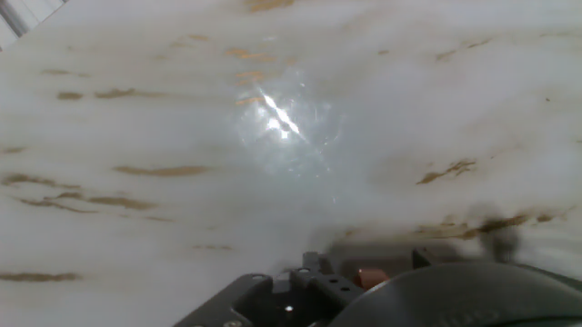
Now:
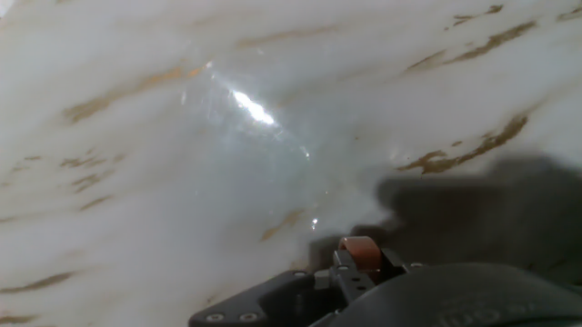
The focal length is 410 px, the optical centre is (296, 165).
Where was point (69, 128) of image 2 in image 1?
[245, 15]
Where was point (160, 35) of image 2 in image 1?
out of view
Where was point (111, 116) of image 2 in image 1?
[293, 14]
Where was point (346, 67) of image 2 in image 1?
[553, 23]
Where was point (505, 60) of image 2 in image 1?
out of view
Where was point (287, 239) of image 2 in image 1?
[448, 189]
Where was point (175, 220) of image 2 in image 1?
[331, 139]
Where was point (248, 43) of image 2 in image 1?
out of view
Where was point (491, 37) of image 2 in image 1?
out of view
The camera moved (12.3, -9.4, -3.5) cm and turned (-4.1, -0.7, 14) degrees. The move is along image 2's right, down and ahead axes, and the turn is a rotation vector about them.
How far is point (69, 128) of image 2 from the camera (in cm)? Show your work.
In image 1: (245, 15)
Lens distortion: small
Corrected for the turn = (245, 15) rotated by (4.1, 0.7, -14) degrees = (209, -2)
Disparity in x = 209 - 69 = 140 px
Pixels from centre = 209 - 296 = -87 px
Depth = (focal length * move right - pixels from centre * move ahead) / disparity = (410 * 12.3 - (-87) * (-3.5)) / 140 = (5043 - 304.5) / 140 = 4738.5 / 140 = 33.8 cm
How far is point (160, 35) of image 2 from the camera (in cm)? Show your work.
In image 1: out of view, so can't triangulate
Depth by eye ~ 33.5 cm
